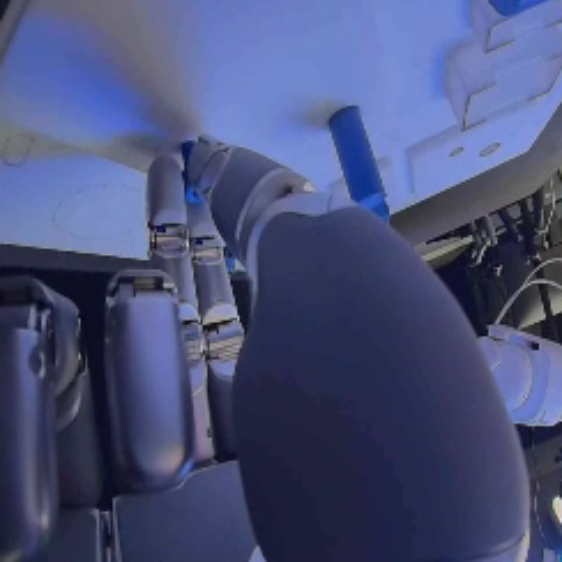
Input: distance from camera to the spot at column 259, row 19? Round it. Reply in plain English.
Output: In this image, the depth of the spot at column 259, row 19 is roughly 9 centimeters.
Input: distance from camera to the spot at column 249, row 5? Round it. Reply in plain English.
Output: In this image, the depth of the spot at column 249, row 5 is roughly 9 centimeters.
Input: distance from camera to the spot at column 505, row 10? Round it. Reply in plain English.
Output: In this image, the depth of the spot at column 505, row 10 is roughly 7 centimeters.
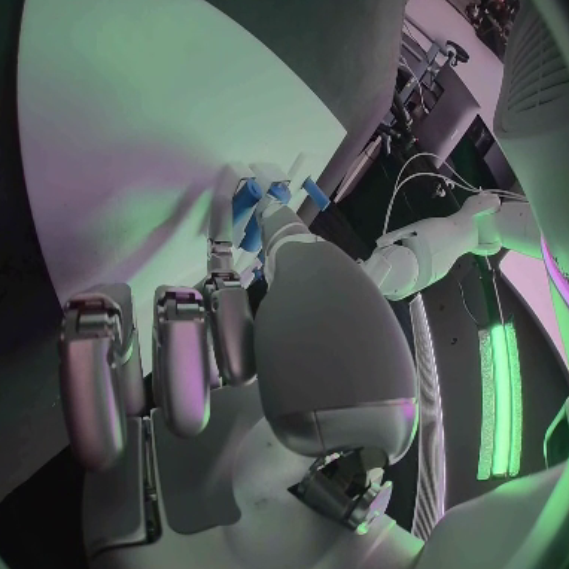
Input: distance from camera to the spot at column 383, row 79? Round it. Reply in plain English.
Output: In this image, the depth of the spot at column 383, row 79 is roughly 27 centimeters.
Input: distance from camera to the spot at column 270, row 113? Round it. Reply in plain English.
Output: In this image, the depth of the spot at column 270, row 113 is roughly 12 centimeters.
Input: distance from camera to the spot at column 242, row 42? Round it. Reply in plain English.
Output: In this image, the depth of the spot at column 242, row 42 is roughly 6 centimeters.
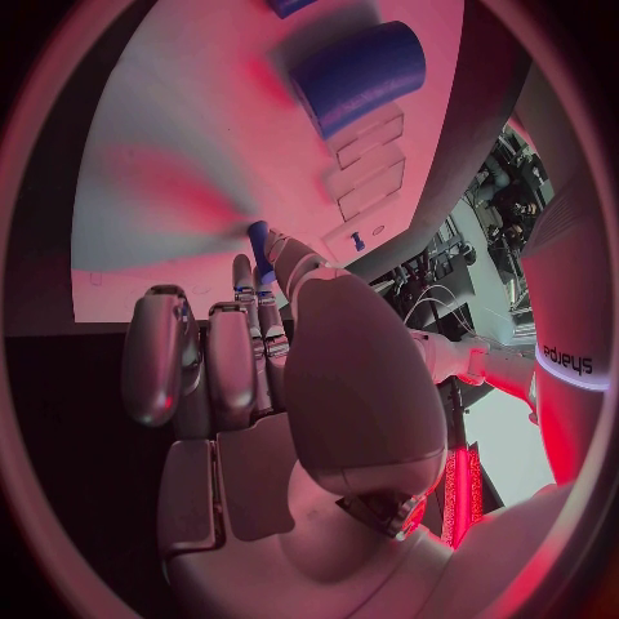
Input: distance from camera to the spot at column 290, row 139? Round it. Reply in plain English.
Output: In this image, the depth of the spot at column 290, row 139 is roughly 9 centimeters.
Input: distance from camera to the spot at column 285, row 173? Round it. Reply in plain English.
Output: In this image, the depth of the spot at column 285, row 173 is roughly 11 centimeters.
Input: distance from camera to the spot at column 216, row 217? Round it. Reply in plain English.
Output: In this image, the depth of the spot at column 216, row 217 is roughly 11 centimeters.
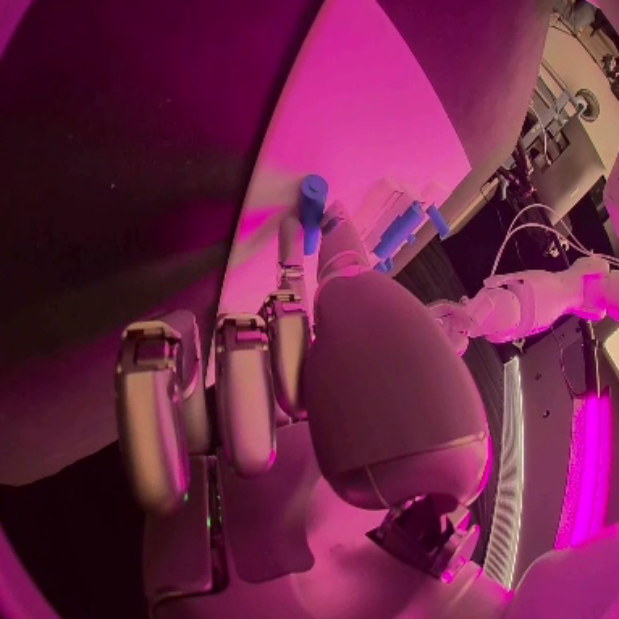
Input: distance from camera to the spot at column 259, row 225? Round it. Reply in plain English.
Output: In this image, the depth of the spot at column 259, row 225 is roughly 12 centimeters.
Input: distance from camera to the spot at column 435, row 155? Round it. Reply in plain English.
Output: In this image, the depth of the spot at column 435, row 155 is roughly 17 centimeters.
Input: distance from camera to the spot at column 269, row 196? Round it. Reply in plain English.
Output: In this image, the depth of the spot at column 269, row 196 is roughly 10 centimeters.
